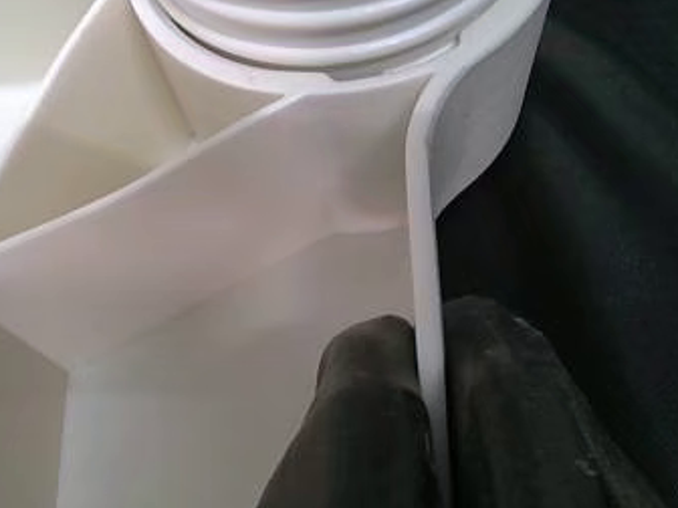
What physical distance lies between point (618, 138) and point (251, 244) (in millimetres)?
70

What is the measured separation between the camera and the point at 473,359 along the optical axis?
7.5 centimetres

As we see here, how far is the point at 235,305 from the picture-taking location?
0.478ft

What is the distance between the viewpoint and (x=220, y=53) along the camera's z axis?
0.117 m

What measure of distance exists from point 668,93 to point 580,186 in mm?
26

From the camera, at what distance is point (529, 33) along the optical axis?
11.4cm

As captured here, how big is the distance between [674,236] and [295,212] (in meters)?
0.065

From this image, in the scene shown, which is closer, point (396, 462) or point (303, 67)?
point (396, 462)

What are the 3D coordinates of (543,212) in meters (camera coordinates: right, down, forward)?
(0.036, -0.007, 0.144)

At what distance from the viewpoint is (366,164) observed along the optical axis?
13.1 cm

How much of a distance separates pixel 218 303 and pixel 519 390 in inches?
3.34

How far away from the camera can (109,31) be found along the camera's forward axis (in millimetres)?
146

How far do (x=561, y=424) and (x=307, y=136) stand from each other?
0.218 feet

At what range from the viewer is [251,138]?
0.117 metres

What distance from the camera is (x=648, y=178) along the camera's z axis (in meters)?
0.147

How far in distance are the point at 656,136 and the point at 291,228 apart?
6.9 centimetres

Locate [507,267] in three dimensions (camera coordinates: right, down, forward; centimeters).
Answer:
(2.9, 0.2, 14.2)

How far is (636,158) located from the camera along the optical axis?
0.150 metres

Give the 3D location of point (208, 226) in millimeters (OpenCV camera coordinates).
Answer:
(-21, -4, 132)

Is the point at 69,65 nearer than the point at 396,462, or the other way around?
the point at 396,462

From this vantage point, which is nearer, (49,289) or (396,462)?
(396,462)
